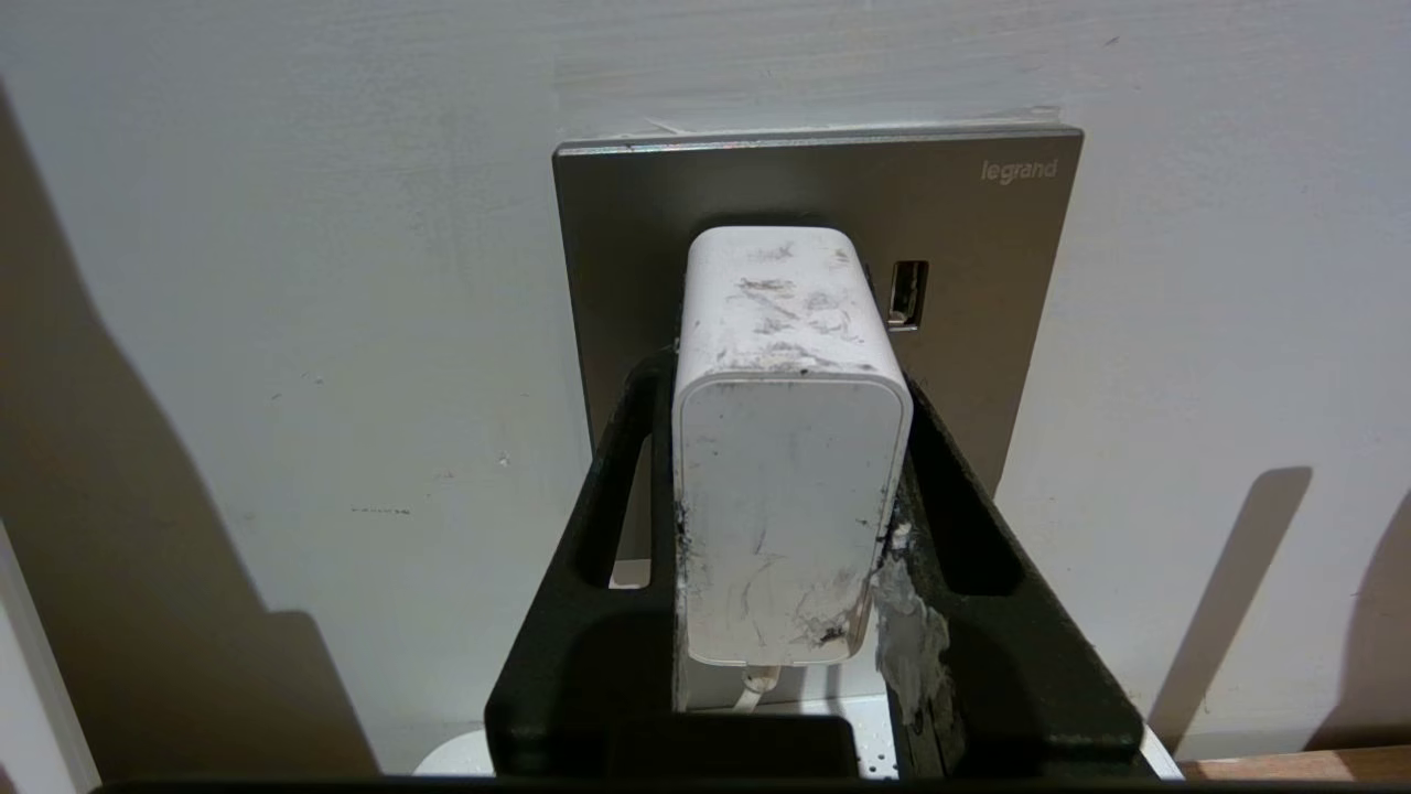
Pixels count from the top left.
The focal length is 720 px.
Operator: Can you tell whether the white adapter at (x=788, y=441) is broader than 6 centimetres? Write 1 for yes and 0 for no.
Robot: 0
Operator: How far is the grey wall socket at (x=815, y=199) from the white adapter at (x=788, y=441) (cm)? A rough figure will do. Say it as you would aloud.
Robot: Five centimetres.
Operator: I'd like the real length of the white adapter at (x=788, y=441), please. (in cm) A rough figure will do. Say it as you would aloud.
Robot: Seven centimetres.
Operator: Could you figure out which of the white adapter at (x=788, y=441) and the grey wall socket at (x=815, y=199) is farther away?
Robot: The grey wall socket.
